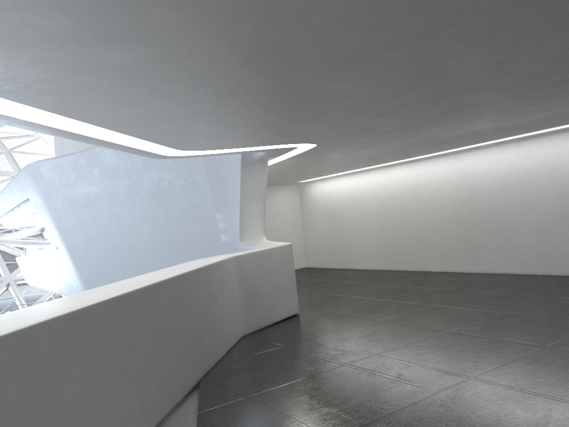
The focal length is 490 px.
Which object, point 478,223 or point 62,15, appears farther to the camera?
point 478,223

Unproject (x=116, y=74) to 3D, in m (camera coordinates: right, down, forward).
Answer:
(-1.54, -1.28, 4.53)

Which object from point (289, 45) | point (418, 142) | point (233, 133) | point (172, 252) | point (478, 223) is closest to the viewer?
point (289, 45)

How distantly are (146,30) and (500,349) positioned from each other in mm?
6672

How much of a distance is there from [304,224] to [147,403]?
55.5ft

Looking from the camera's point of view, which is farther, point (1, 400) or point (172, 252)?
point (172, 252)

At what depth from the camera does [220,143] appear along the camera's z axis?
8.85m

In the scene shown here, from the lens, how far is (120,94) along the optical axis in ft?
16.9

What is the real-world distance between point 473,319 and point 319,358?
340 cm

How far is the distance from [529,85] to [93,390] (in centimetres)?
706

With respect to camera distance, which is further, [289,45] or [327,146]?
[327,146]

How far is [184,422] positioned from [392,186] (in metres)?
13.4

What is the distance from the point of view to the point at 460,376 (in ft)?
21.4

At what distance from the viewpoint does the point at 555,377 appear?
6117 mm

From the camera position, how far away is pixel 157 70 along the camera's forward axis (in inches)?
180

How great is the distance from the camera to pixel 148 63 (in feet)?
14.3

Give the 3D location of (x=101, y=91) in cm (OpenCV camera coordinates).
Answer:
(-184, -123, 497)

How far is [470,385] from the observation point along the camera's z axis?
242 inches

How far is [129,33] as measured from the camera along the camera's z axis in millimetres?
3695

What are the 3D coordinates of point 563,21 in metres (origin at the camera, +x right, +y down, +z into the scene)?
(2.73, -1.87, 4.83)

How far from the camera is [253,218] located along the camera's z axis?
1345 cm

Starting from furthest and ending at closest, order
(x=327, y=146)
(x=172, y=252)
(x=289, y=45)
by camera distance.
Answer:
(x=172, y=252) > (x=327, y=146) > (x=289, y=45)

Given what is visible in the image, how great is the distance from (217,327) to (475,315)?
511cm
